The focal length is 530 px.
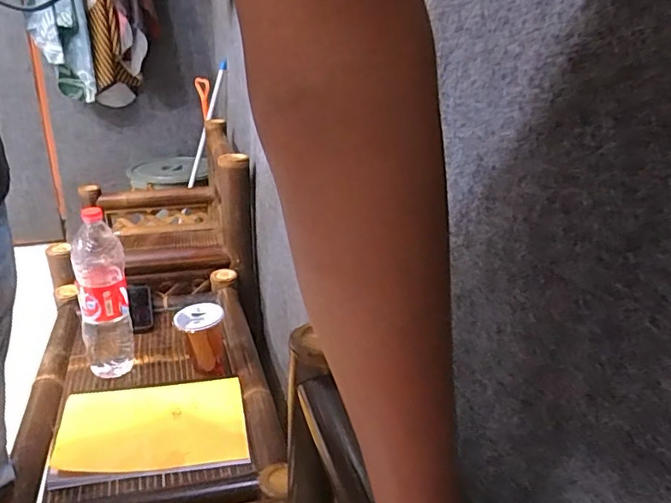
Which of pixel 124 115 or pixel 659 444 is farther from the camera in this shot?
pixel 124 115

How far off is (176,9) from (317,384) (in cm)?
208.6

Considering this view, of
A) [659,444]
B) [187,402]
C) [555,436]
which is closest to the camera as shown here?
[659,444]

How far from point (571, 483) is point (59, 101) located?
93.62 inches

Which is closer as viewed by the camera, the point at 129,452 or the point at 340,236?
the point at 340,236

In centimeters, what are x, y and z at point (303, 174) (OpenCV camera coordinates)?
(-1.5, -3.4, 23.4)

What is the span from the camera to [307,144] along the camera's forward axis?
228mm

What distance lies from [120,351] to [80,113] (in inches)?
62.76

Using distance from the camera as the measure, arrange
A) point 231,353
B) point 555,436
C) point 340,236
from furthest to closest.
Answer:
point 231,353 → point 555,436 → point 340,236

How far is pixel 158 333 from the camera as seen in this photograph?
1.112 metres

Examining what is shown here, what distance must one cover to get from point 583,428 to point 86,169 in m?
2.298

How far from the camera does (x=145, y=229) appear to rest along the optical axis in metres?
1.731

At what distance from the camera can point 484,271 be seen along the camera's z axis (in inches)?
14.58

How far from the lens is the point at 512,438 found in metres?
0.356

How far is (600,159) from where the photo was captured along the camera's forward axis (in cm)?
27.4

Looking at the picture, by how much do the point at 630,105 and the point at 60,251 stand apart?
4.048ft

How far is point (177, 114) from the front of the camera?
7.372ft

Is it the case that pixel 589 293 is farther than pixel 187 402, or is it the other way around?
pixel 187 402

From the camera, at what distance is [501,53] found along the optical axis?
1.120ft

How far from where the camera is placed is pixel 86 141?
2.183m

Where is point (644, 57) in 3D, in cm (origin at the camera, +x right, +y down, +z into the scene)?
(13.4, -8.5, 24.9)

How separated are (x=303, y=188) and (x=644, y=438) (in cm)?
19.9

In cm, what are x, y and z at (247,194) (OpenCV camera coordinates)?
(-21.7, -13.8, 127.8)
